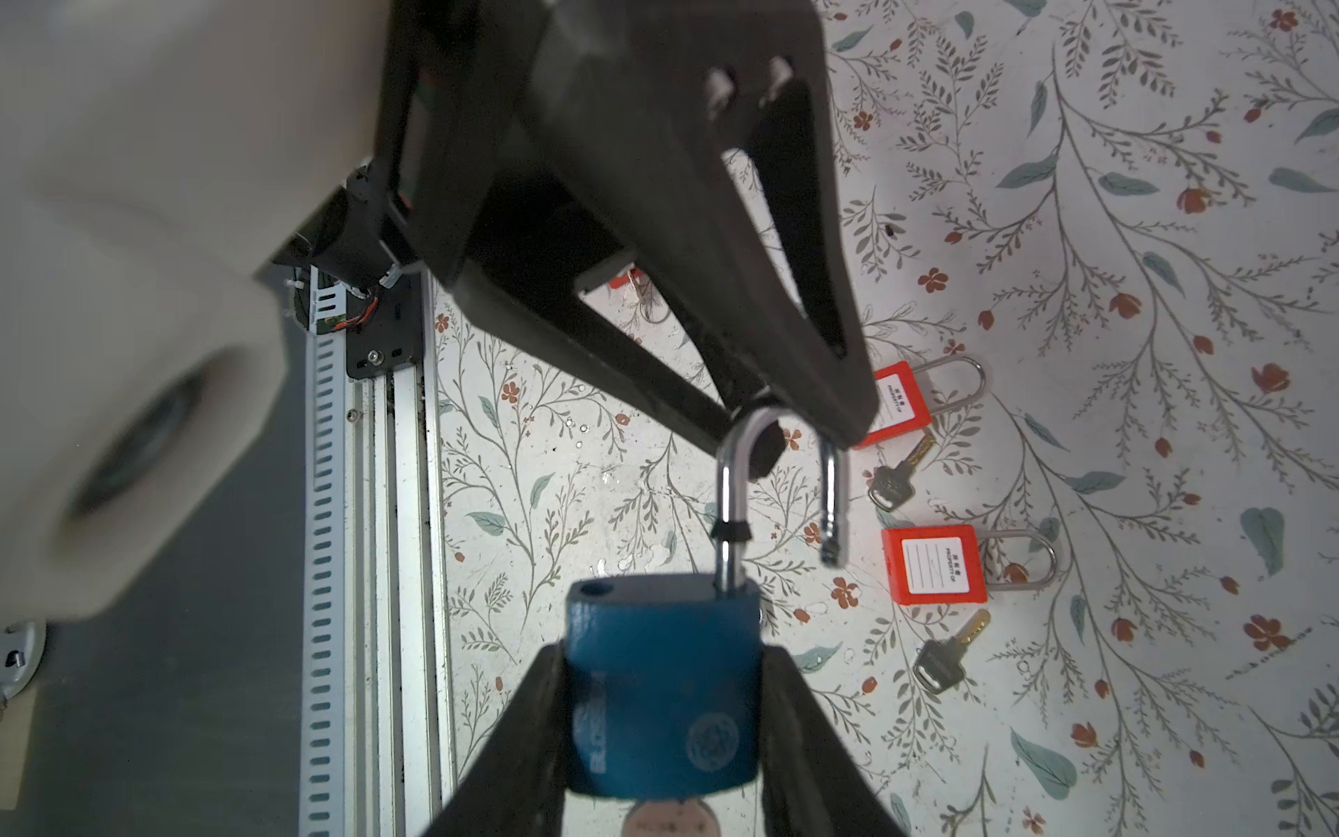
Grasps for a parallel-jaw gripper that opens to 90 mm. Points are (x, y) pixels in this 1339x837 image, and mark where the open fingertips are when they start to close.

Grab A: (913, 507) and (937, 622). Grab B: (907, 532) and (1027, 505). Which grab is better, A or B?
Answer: A

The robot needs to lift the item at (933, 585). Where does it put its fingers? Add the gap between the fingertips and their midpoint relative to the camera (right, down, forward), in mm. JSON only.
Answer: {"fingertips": [[866, 568], [992, 558]], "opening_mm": 68, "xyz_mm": [154, 87, 274]}

